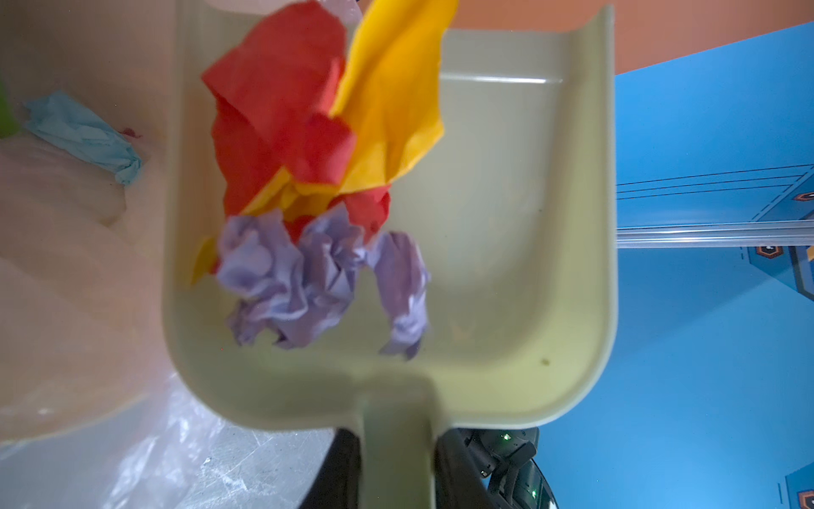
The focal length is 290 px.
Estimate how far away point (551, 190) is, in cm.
9.0
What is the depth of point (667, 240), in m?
0.779
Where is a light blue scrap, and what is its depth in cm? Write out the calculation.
Location: (83, 136)
Edges: (72, 155), (96, 114)
Span in pixels = sqrt((96 - 72)^2 + (155 - 114)^2) = 48 px
True span: about 4.1 cm
Distance from the camera = focal length * true span / span in pixels = 290 * 4.1 / 48 = 24.8 cm
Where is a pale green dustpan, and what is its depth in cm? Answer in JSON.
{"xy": [507, 221], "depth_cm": 9.3}
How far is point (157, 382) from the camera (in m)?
0.312
